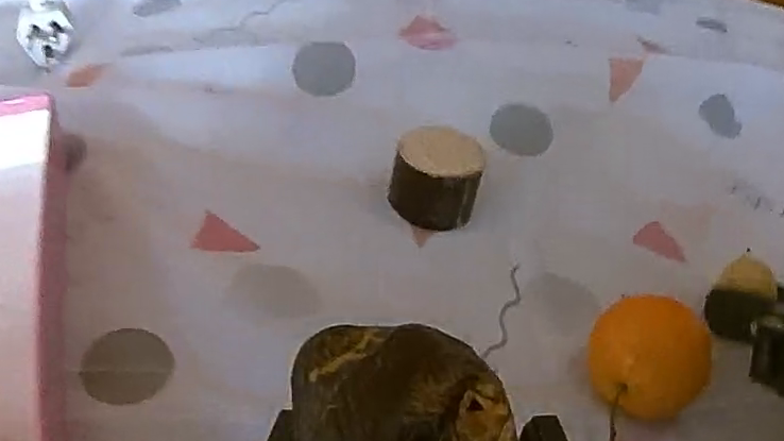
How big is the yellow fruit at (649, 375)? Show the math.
Real size ≈ 3.8 cm
Edge pixels: (649, 295), (649, 419)
Apparent size = 419 - 295 = 124 px
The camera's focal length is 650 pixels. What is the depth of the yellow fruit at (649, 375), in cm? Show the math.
Distance from the camera = focal length · real size / apparent size = 650 · 3.8 / 124 = 19.9 cm
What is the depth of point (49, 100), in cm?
22.0
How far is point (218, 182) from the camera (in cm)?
24.6
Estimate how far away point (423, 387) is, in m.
0.098
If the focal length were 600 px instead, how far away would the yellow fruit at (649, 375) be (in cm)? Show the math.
Distance from the camera = focal length · real size / apparent size = 600 · 3.8 / 124 = 18.4 cm
